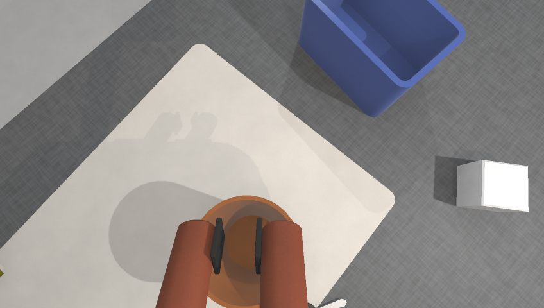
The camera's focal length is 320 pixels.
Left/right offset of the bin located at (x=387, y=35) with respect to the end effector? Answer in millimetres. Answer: Right by 126 mm
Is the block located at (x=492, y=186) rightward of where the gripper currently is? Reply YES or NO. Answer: YES
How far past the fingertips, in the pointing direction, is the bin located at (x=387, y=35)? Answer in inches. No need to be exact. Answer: About 10 in
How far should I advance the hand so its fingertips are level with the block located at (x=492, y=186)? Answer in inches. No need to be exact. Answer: About 5 in
